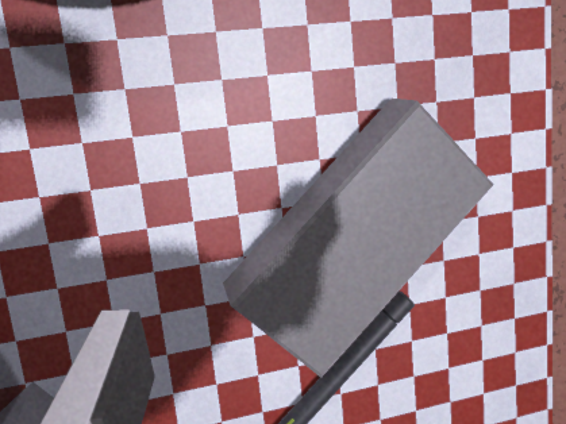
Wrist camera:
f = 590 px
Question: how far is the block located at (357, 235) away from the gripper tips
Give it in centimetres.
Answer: 11.8cm

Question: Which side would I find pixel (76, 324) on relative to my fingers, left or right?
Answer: Left

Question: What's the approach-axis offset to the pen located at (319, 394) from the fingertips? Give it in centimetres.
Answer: 9.1cm

